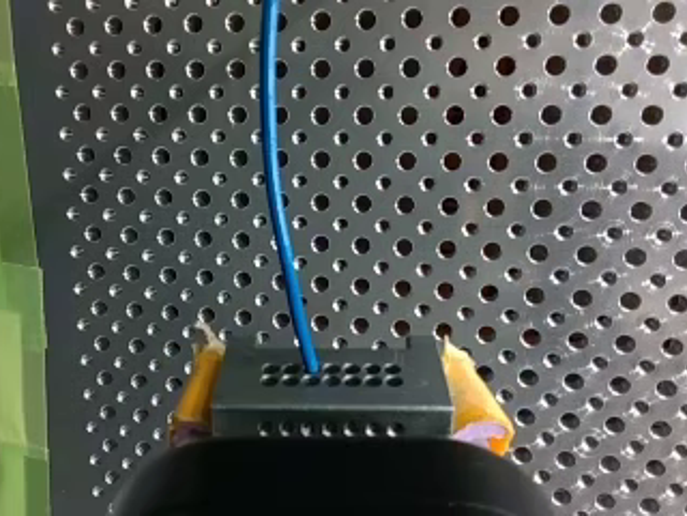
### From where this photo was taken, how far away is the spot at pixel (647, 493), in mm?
311 mm

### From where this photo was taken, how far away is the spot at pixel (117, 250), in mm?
335 mm

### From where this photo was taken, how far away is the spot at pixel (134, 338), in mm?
340 mm

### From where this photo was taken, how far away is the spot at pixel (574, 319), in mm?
299 mm

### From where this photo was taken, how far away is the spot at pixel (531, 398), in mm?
311 mm

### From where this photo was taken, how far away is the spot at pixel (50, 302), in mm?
344 mm

